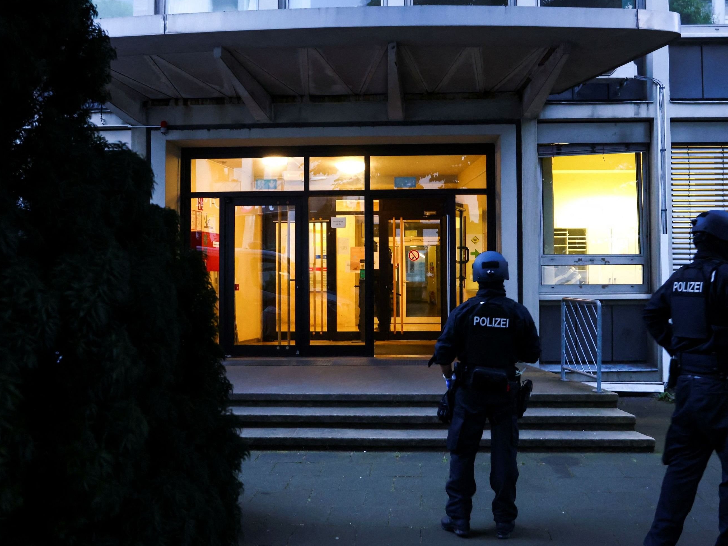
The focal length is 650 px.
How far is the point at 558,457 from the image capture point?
594 cm

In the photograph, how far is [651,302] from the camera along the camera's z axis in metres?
3.76

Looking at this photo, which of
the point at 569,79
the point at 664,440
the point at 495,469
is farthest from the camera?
the point at 569,79

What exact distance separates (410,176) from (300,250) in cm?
199

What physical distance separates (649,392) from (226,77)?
6860 millimetres

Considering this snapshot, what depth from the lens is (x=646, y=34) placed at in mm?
6939

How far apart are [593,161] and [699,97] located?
1650 mm

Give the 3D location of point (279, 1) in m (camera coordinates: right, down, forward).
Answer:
(-1.17, -3.80, 9.13)

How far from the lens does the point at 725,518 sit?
3.30 m

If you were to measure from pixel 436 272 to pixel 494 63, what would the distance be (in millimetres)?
3217

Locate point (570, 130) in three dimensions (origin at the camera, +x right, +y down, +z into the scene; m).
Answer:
(2.87, -1.98, 8.83)

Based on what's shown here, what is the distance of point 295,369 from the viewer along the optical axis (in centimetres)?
857

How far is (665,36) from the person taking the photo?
700cm

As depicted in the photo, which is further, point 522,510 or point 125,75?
point 125,75

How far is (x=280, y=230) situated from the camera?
982cm

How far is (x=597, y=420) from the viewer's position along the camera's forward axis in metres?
6.37

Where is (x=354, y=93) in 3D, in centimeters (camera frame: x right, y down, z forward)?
(-12, -250, 902)

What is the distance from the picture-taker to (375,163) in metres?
9.67

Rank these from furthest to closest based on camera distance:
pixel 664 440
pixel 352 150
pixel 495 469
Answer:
pixel 352 150, pixel 664 440, pixel 495 469

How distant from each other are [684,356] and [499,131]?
5.95 meters

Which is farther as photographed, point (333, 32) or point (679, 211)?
point (679, 211)

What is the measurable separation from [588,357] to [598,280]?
108 centimetres

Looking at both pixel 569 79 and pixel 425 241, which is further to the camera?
pixel 425 241
